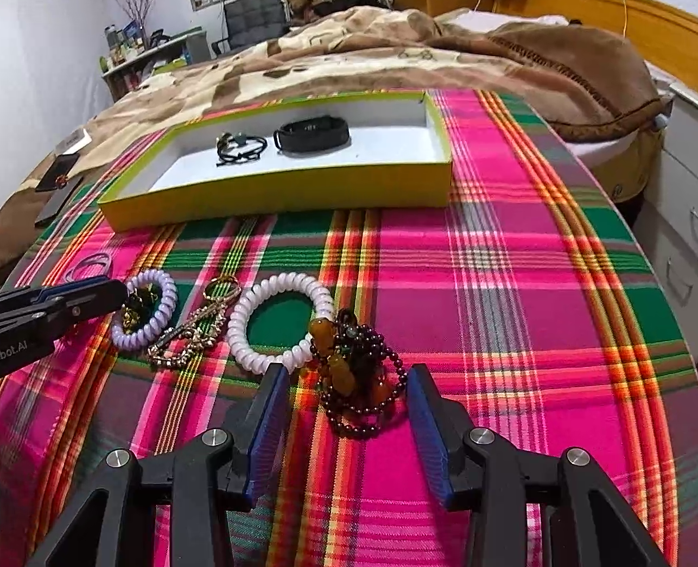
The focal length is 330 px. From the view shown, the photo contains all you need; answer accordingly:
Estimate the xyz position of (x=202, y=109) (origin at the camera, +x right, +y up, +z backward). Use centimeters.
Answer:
(-33.7, 40.2, -64.3)

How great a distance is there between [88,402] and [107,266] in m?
0.11

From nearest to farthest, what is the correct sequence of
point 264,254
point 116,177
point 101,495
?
point 101,495 < point 264,254 < point 116,177

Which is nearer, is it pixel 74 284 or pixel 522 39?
pixel 74 284

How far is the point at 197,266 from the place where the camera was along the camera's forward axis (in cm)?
19.4

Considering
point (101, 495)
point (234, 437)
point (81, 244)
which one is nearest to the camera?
point (101, 495)

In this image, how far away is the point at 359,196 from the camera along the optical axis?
202mm

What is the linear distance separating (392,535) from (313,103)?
33.8 centimetres

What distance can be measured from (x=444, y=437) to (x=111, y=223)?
0.969 ft

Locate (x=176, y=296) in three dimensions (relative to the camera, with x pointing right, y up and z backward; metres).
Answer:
(-0.100, -0.007, -0.176)

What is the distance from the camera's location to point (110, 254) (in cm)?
22.3

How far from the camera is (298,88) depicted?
618 mm

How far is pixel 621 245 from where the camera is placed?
16.3cm

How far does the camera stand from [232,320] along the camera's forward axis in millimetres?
155

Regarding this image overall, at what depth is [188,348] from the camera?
0.496ft

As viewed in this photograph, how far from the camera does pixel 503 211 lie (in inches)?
7.64

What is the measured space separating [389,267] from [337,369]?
0.07 m

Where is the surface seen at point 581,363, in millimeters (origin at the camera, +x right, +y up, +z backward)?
(106, -36, -122)

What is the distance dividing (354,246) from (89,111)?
2.45 meters

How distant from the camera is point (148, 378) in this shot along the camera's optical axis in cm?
14.3

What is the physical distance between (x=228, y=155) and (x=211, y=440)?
0.869 feet

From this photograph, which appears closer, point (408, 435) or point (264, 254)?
point (408, 435)
